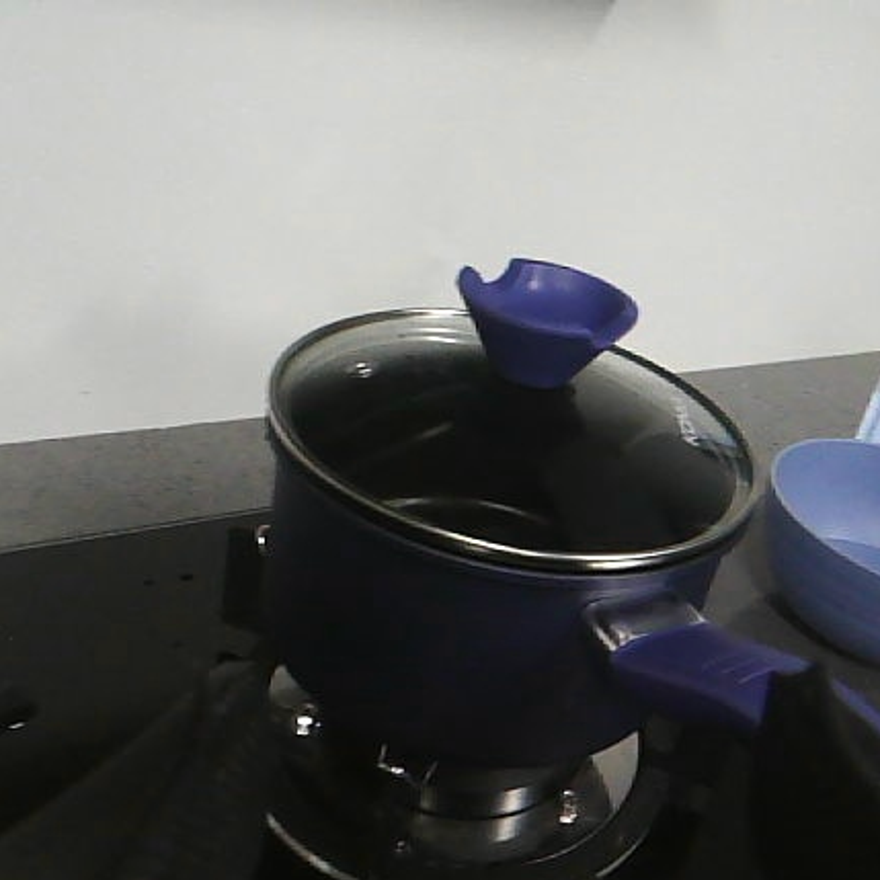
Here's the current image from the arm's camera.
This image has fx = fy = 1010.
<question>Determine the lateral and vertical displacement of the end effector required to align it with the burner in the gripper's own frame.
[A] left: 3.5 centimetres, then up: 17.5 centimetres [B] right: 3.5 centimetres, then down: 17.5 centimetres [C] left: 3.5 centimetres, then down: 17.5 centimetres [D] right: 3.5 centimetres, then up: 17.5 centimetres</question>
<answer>[C] left: 3.5 centimetres, then down: 17.5 centimetres</answer>
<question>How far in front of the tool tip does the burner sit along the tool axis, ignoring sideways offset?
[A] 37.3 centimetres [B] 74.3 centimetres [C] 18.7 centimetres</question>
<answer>[C] 18.7 centimetres</answer>
